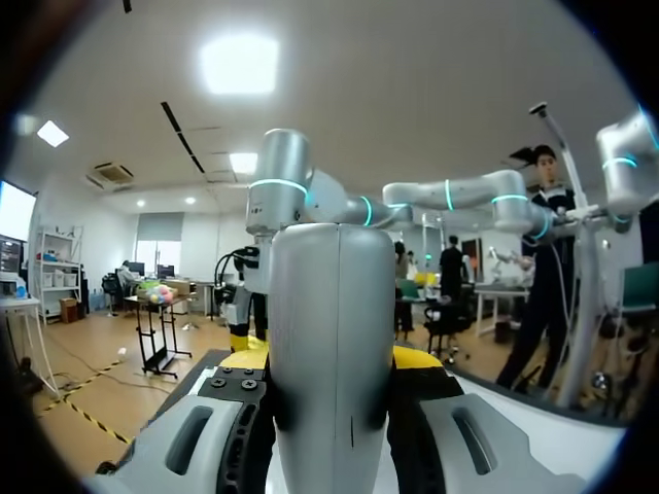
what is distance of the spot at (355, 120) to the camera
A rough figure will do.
Approximately 2.1 meters
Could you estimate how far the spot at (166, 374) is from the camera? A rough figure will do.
Approximately 1.4 meters
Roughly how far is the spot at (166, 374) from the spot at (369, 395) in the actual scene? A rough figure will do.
Approximately 2.3 meters
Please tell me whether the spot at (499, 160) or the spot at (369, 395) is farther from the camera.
The spot at (499, 160)
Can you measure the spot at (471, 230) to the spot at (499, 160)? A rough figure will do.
Approximately 2.3 meters
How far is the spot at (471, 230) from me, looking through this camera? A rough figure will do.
Approximately 4.4 meters
